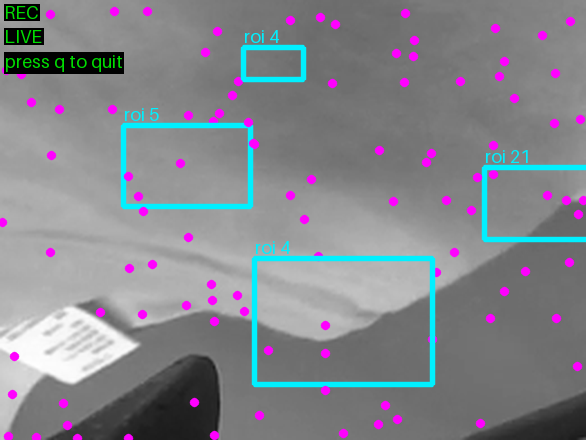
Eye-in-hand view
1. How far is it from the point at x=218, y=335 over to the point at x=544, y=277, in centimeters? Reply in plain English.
About 8.7 cm.
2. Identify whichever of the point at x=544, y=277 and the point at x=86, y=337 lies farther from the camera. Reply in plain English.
Farther: the point at x=86, y=337
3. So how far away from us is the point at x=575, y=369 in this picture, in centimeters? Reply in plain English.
The camera is 21.1 cm from the point at x=575, y=369.
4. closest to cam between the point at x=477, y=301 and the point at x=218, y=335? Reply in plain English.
The point at x=477, y=301 is closer to the camera.
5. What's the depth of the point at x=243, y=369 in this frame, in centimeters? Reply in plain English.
Close to 24.1 cm.
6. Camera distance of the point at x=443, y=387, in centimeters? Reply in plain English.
It's roughly 22.8 cm from the lens.
